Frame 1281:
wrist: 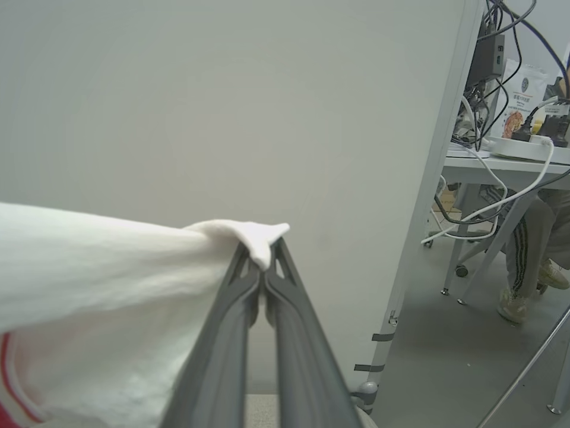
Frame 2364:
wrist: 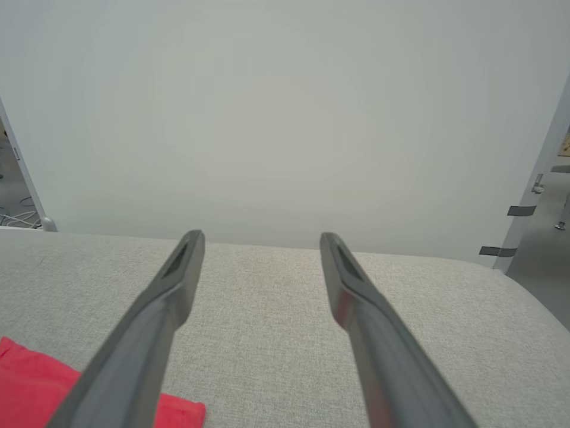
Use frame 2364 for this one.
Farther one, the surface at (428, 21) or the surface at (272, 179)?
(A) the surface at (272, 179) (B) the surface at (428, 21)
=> (A) the surface at (272, 179)
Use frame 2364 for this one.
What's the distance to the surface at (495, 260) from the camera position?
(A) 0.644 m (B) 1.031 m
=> (A) 0.644 m
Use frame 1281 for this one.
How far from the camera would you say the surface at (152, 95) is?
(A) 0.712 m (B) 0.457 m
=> (B) 0.457 m
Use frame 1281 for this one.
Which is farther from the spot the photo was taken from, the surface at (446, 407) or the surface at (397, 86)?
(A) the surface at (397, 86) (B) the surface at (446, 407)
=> (B) the surface at (446, 407)
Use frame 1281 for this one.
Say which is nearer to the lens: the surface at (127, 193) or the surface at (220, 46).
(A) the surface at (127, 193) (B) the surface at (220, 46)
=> (B) the surface at (220, 46)
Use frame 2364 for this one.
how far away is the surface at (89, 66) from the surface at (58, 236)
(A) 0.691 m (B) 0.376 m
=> (B) 0.376 m
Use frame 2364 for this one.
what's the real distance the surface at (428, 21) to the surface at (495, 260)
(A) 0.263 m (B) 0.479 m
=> (B) 0.479 m
